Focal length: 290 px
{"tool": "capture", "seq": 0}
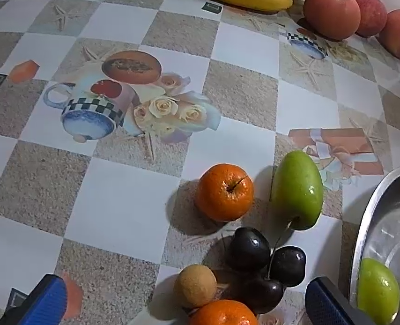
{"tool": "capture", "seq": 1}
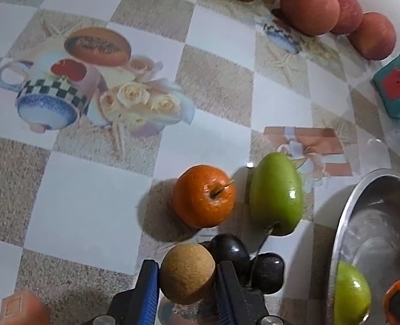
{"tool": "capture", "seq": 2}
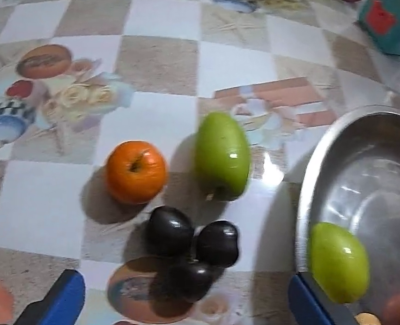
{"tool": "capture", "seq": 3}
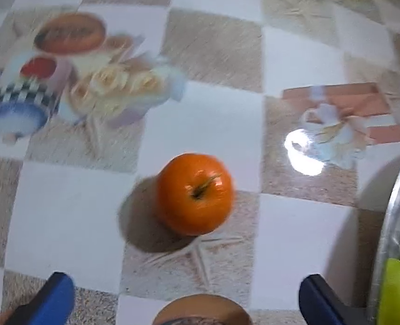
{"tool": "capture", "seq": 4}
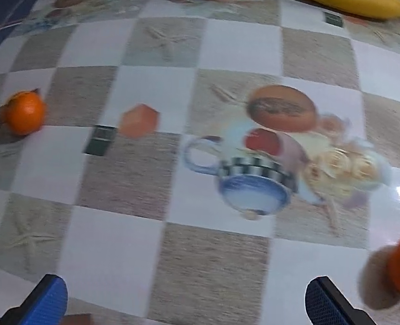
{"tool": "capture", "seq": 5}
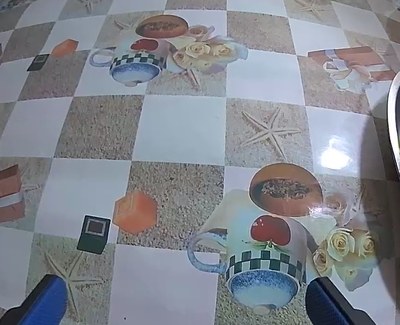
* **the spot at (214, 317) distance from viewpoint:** 6 inches
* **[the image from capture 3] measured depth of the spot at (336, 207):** 6 inches
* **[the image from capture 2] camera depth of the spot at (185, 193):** 7 inches
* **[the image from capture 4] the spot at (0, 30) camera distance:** 12 inches
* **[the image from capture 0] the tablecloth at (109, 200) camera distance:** 7 inches
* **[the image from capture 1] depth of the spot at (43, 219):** 6 inches
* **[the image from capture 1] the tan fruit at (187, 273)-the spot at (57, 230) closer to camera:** The tan fruit at (187, 273)
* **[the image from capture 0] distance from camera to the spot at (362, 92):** 11 inches
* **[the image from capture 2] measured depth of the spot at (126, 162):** 6 inches
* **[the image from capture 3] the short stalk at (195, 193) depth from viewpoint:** 5 inches
